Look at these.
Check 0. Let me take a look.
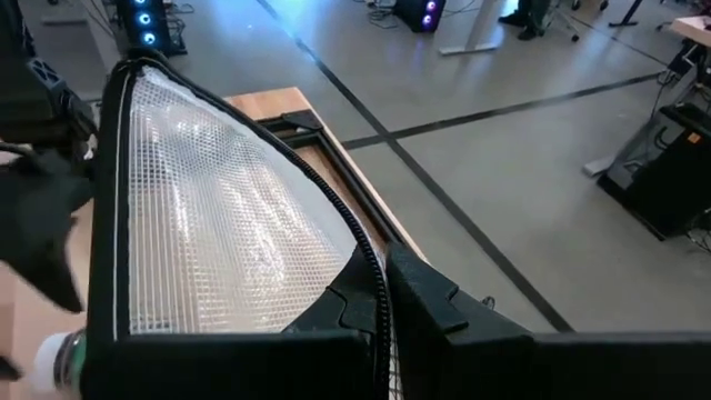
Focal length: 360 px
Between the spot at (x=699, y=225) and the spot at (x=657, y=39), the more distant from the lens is the spot at (x=657, y=39).
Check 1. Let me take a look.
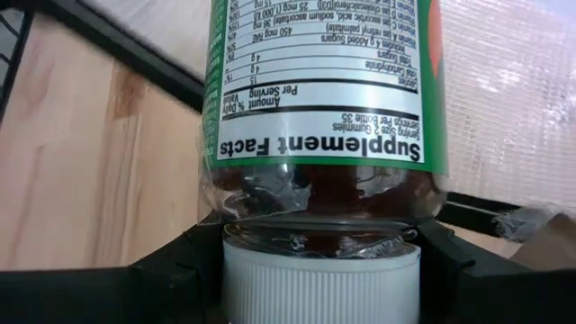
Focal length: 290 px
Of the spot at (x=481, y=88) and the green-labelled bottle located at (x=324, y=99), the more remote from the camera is the spot at (x=481, y=88).
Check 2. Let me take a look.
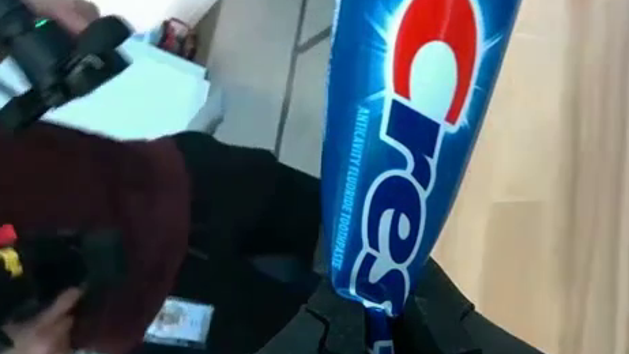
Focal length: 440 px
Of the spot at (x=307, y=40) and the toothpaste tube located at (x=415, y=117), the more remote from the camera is the spot at (x=307, y=40).
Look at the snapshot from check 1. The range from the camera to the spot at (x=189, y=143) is 0.26 m.
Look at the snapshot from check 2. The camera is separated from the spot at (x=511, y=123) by 0.32 m.
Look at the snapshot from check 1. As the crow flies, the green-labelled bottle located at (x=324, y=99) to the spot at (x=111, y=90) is 0.33 m.
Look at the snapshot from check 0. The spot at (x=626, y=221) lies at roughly 2.02 m from the camera.
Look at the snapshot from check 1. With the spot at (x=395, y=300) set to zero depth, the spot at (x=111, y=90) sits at 0.25 m.
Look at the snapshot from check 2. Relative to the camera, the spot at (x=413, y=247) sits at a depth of 0.08 m.
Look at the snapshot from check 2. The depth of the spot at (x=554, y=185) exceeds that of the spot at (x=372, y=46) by 0.20 m.
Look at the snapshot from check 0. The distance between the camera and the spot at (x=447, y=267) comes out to 1.62 m.
